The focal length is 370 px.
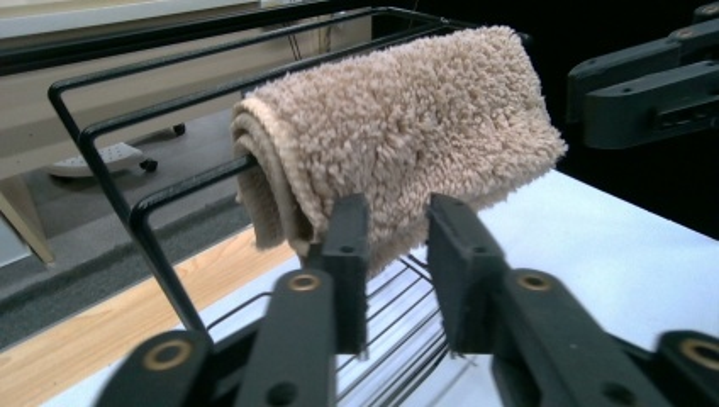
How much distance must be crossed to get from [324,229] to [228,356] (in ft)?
0.145

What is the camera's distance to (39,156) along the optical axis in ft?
3.527

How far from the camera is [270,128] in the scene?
0.314ft

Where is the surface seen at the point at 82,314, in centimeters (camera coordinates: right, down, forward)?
(-29.0, 11.7, 38.2)

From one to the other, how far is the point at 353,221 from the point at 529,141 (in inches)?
3.81

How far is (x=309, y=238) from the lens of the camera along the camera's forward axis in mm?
110

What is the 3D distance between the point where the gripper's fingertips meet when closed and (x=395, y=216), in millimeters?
6

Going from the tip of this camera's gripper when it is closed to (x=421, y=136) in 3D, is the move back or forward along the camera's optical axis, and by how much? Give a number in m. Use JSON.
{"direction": "forward", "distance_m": 0.023}

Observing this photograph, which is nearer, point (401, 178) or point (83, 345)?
point (401, 178)

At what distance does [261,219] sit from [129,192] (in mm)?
1640

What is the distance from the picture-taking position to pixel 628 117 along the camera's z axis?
5.31 inches

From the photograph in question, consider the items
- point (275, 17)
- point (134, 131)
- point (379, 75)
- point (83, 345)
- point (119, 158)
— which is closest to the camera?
point (379, 75)

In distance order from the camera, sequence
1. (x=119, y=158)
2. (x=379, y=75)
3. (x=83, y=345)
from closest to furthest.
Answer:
(x=379, y=75) → (x=83, y=345) → (x=119, y=158)

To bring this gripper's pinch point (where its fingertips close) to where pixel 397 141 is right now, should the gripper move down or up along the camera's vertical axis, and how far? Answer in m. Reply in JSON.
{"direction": "up", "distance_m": 0.028}

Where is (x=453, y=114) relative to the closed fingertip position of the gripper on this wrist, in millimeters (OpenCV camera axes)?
(25, -40, 24)

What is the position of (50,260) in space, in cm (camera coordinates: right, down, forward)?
(-101.6, 18.9, 119.9)

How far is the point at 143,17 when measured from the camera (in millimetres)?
1030

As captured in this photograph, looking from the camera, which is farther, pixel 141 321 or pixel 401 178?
pixel 141 321

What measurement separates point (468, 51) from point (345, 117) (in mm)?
62

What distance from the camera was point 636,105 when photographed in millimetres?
133

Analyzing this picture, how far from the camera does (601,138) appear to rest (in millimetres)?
142

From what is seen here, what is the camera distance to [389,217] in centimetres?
11.7

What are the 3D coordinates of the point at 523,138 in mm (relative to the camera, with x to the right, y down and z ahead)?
(67, -26, 148)

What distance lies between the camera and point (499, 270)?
74 mm

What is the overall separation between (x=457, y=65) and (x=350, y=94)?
0.047m

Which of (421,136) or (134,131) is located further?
(134,131)

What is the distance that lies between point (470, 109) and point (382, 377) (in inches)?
10.15
